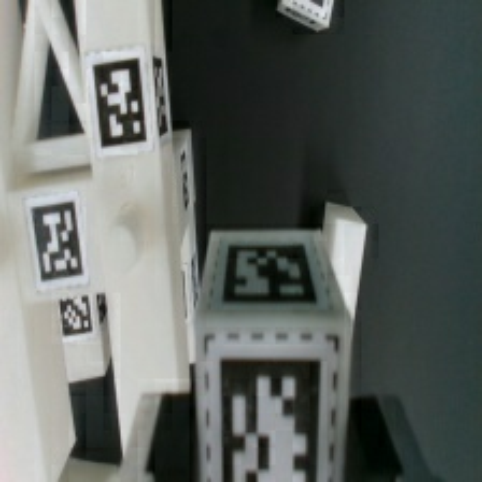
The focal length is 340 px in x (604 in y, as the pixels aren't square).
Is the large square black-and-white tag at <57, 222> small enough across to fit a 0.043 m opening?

Yes

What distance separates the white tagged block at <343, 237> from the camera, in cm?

Approximately 23.3 cm.

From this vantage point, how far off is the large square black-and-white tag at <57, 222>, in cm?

About 15.6 cm.

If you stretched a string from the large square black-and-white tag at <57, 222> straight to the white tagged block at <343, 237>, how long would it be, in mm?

About 171 mm.

